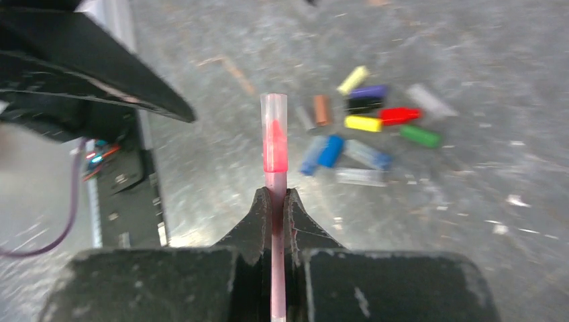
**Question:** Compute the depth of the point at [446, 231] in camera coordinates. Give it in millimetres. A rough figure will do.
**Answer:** 238 mm.

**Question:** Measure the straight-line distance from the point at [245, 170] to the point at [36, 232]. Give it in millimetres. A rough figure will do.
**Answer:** 412 mm.

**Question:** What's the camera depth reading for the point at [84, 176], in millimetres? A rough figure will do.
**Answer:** 446 mm.

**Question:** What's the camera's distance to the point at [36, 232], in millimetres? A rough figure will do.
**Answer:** 480 mm.

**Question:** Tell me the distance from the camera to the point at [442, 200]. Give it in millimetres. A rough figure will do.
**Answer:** 244 mm.

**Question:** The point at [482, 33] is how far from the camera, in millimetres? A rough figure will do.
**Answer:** 255 mm.

